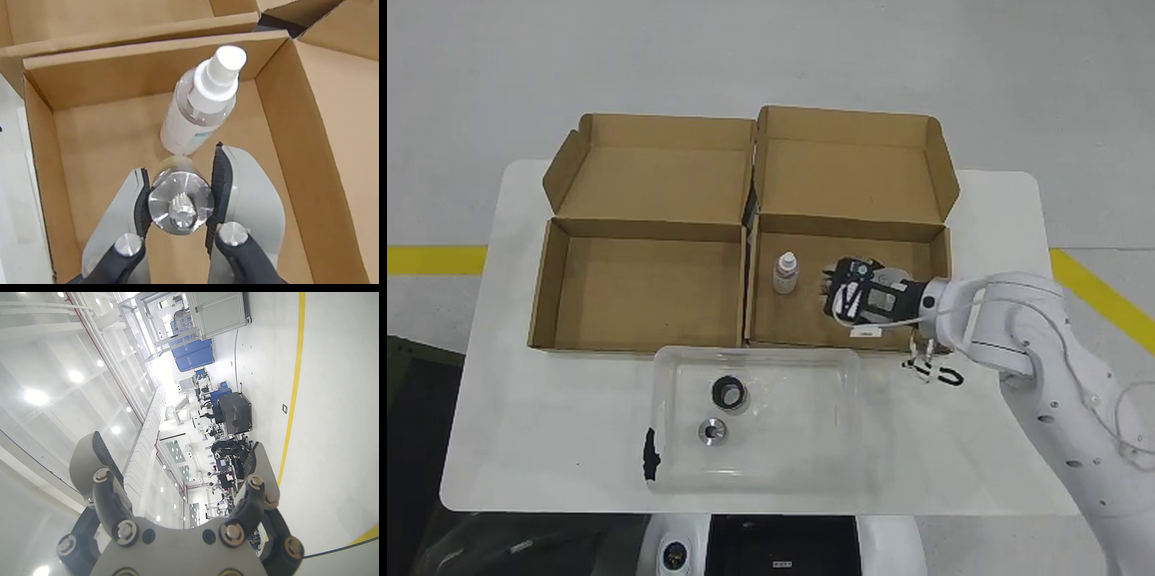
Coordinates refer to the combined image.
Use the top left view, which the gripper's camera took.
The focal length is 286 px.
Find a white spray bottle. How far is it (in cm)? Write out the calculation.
Pixel: (201, 106)
Opposite edges: (174, 89), (232, 109)
Size in the image = √((232 - 174)² + (109 - 89)²) = 61 px
Actual size ≈ 3.9 cm
Distance = focal length · actual size / size in the image = 286 · 3.9 / 61 = 18.3 cm
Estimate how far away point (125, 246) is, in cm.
8.6
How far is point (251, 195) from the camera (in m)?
0.101
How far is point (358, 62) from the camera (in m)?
0.295
